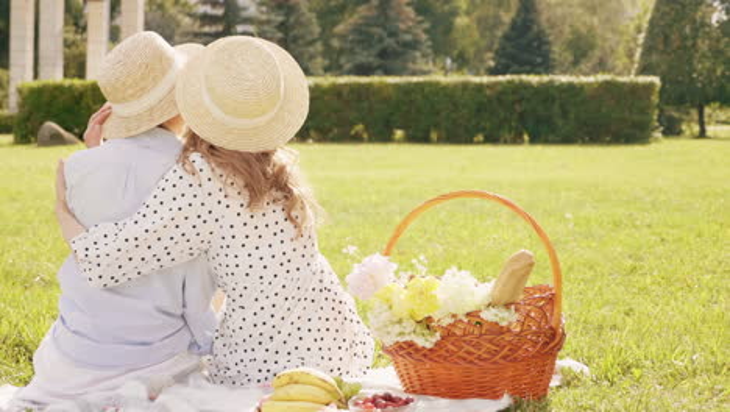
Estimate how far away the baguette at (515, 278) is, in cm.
345.7
